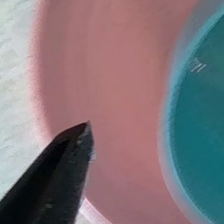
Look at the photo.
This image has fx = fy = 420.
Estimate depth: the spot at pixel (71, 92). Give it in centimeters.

19.0 cm

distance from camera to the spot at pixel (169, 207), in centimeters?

21.2 cm

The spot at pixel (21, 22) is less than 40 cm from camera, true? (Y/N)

Y

